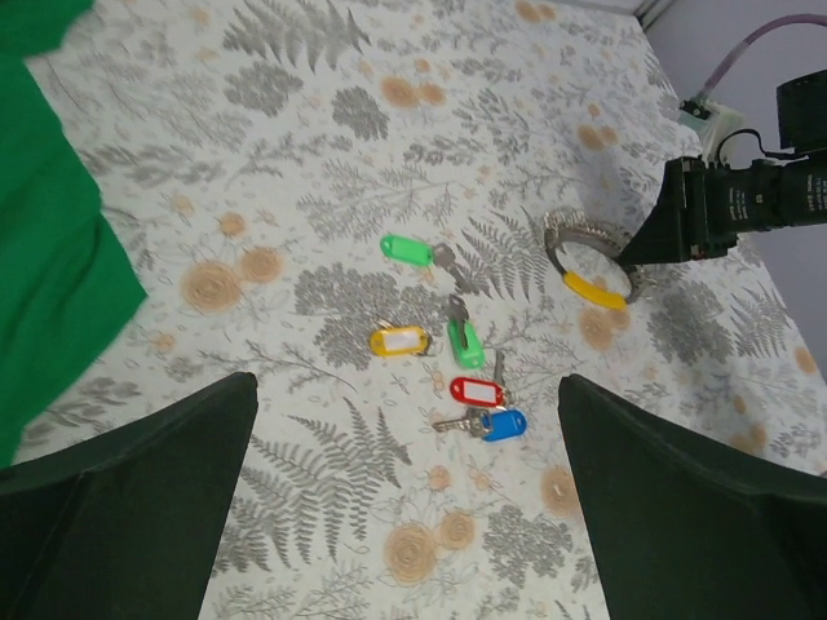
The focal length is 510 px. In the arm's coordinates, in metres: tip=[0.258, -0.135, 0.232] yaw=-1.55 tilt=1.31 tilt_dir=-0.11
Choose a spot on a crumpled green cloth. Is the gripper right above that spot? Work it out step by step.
Crumpled green cloth: pixel (52, 258)
Spot straight below the gripper: (266, 463)
Error right in the image ≈ -0.142 m
Error up in the image ≈ 0.106 m
Image right, in the arm's axes = (cos(yaw), sin(yaw)) = (cos(-1.55), sin(-1.55)) = (0.021, -1.000)
Image up, in the arm's axes = (-sin(yaw), cos(yaw)) = (1.000, 0.021)
Move = error right · image right + error up · image up = -0.142 · (0.021, -1.000) + 0.106 · (1.000, 0.021) = (0.103, 0.144) m
Goal = tip + move = (0.258, -0.135) + (0.103, 0.144) = (0.361, 0.009) m
Distance to move = √(0.103² + 0.144²) = 0.177 m
Lined up (within 0.02 m)? 0.177 ≥ 0.02, so no
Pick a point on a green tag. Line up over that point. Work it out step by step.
Green tag: pixel (411, 249)
Spot straight below the gripper: (266, 463)
Error right in the image ≈ 0.103 m
Error up in the image ≈ 0.186 m
Image right, in the arm's axes = (cos(yaw), sin(yaw)) = (cos(-1.55), sin(-1.55)) = (0.021, -1.000)
Image up, in the arm's axes = (-sin(yaw), cos(yaw)) = (1.000, 0.021)
Move = error right · image right + error up · image up = 0.103 · (0.021, -1.000) + 0.186 · (1.000, 0.021) = (0.188, -0.099) m
Goal = tip + move = (0.258, -0.135) + (0.188, -0.099) = (0.446, -0.234) m
Distance to move = √(0.188² + (-0.099)²) = 0.212 m
Lined up before moving (within 0.02 m)? 0.212 ≥ 0.02, so no
